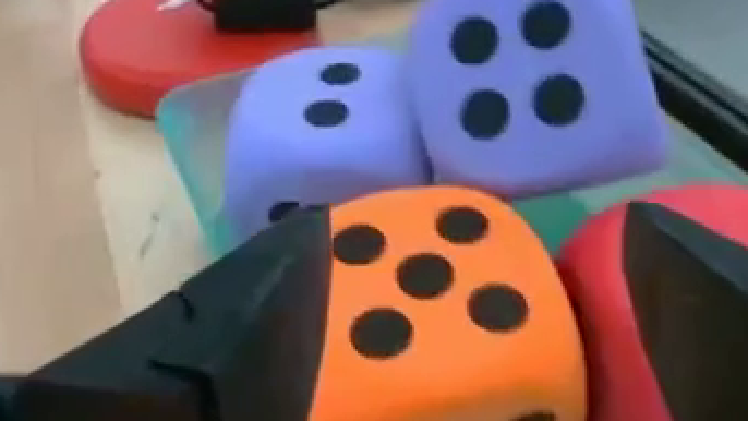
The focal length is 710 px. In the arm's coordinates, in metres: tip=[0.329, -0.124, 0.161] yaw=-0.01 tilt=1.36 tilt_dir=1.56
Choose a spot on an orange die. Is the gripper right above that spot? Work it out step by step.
Orange die: at (437, 326)
Spot straight below the gripper: below the picture
Gap right in the picture ~ -0.004 m
Gap up in the picture ~ 0.040 m
Picture right, in the arm's axes = (cos(yaw), sin(yaw)) = (cos(-0.01), sin(-0.01)) = (1.000, -0.010)
Picture up, in the arm's axes = (-sin(yaw), cos(yaw)) = (0.010, 1.000)
Move = gap right * picture right + gap up * picture up = -0.004 * (1.000, -0.010) + 0.040 * (0.010, 1.000) = (-0.004, 0.040) m
New position = tip + move = (0.329, -0.124) + (-0.004, 0.040) = (0.325, -0.084) m
Distance to move = sqrt((-0.004)**2 + 0.040**2) = 0.040 m
Lined up (within 0.02 m)? 0.040 >= 0.02, so no
